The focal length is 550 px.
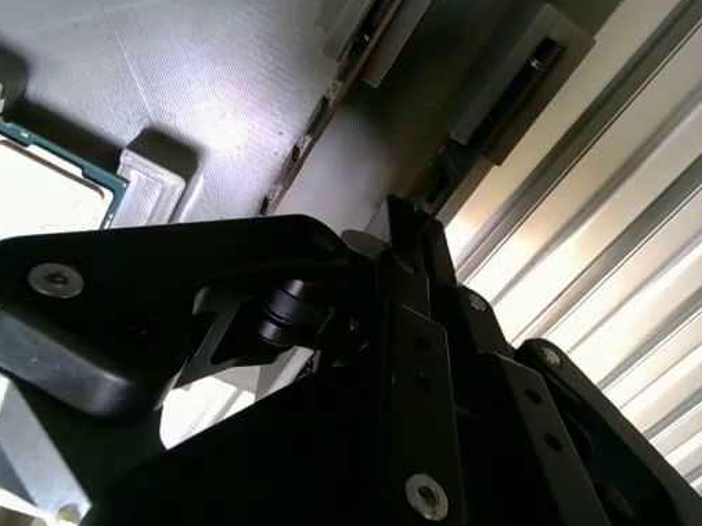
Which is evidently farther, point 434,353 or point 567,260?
point 567,260

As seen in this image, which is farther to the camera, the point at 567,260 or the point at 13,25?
the point at 567,260

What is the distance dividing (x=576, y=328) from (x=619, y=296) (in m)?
0.02

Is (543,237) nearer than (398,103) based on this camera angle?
No

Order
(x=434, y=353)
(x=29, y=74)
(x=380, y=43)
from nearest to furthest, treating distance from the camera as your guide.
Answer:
(x=434, y=353)
(x=380, y=43)
(x=29, y=74)

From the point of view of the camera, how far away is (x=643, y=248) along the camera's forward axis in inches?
6.94

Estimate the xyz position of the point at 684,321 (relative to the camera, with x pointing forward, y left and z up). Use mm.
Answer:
(193, -122, -22)

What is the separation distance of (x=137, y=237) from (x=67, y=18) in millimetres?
81

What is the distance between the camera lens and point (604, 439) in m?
0.10

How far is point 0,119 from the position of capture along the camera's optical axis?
140mm

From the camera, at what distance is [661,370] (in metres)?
0.20

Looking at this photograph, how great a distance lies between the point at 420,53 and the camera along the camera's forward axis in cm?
13.9

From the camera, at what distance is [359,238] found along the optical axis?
0.13 m

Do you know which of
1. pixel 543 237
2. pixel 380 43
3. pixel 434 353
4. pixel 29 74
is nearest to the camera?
pixel 434 353

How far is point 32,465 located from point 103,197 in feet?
0.30

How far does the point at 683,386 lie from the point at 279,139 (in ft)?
0.60

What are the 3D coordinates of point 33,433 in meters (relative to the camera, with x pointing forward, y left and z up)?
(0.070, 0.039, -0.021)

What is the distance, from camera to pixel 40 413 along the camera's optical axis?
0.229 ft

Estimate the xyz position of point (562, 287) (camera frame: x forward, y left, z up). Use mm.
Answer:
(185, -73, -8)

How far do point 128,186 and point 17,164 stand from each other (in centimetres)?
2.7

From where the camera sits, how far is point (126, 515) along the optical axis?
0.06 metres

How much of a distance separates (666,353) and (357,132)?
14.6 cm

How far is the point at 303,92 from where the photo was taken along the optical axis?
144 mm
